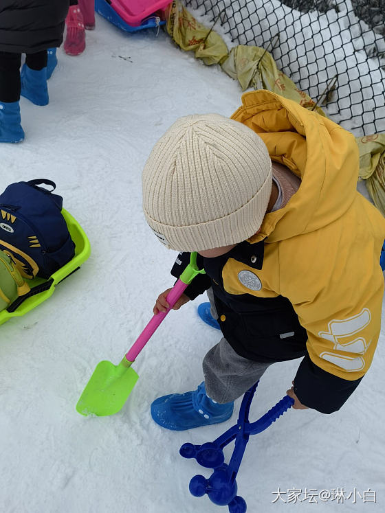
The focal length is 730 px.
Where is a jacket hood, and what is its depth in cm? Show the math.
Pixel: (306, 161)
Edge pixels: (274, 93), (325, 225)
Size in the image = √((325 - 274)² + (225 - 93)²) = 142 px
Real size ≈ 21.7 cm
Distance = focal length × real size / size in the image = 730 × 21.7 / 142 = 111.6 cm
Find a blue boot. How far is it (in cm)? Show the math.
Pixel: (189, 410)
Edge pixels: (151, 412), (233, 408)
Size in the image = √((233 - 151)² + (412 - 408)²) = 82 px
Real size ≈ 17.0 cm
Distance = focal length × real size / size in the image = 730 × 17.0 / 82 = 151.3 cm
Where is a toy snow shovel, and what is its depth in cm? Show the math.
Pixel: (123, 373)
Edge pixels: (86, 415), (196, 254)
Size in the image = √((196 - 86)² + (415 - 254)²) = 195 px
Real size ≈ 39.8 cm
Distance = focal length × real size / size in the image = 730 × 39.8 / 195 = 149.0 cm
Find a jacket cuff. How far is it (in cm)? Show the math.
Pixel: (322, 387)
Edge pixels: (295, 376), (347, 398)
Size in the image = √((347 - 295)² + (398 - 376)²) = 56 px
Real size ≈ 9.3 cm
Distance = focal length × real size / size in the image = 730 × 9.3 / 56 = 121.2 cm
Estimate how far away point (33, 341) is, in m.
1.60
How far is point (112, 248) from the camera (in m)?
1.83
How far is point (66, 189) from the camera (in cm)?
192.3
